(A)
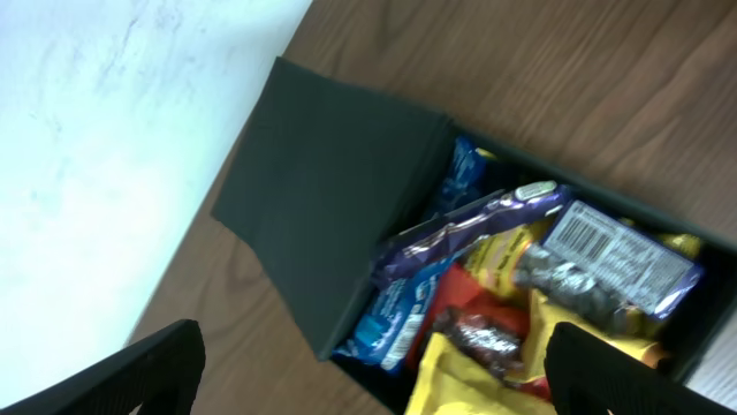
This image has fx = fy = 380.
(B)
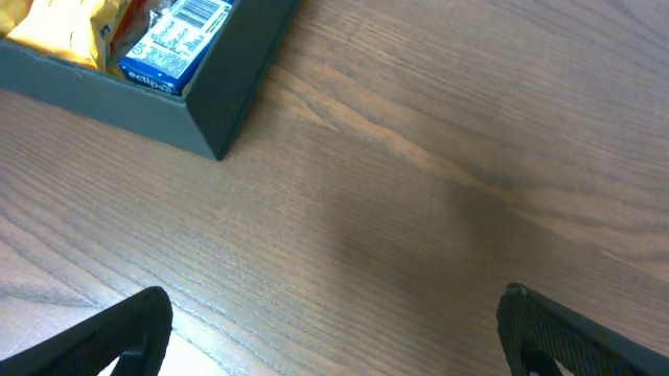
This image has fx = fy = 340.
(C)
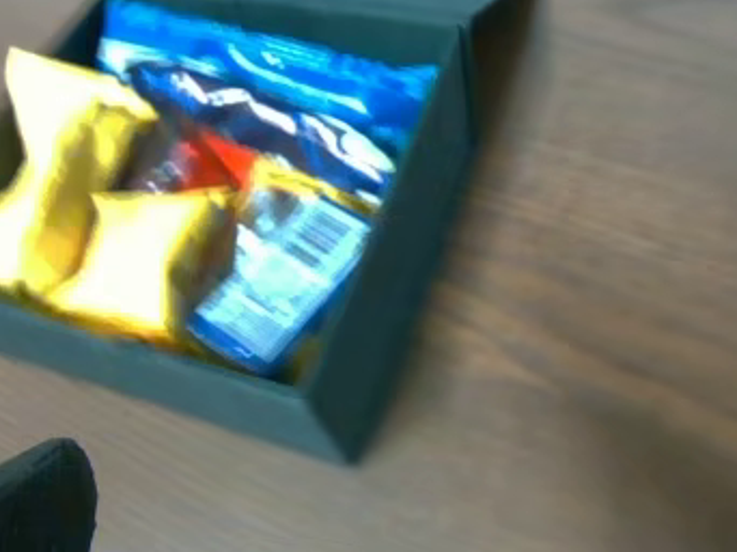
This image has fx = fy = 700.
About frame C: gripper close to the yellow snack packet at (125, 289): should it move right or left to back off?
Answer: right
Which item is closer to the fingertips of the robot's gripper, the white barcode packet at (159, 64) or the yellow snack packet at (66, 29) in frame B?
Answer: the white barcode packet
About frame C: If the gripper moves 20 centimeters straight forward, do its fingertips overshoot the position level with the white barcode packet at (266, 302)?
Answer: yes
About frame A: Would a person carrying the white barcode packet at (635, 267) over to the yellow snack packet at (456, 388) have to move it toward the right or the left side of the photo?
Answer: left
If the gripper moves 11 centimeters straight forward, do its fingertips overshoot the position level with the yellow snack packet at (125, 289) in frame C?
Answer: no
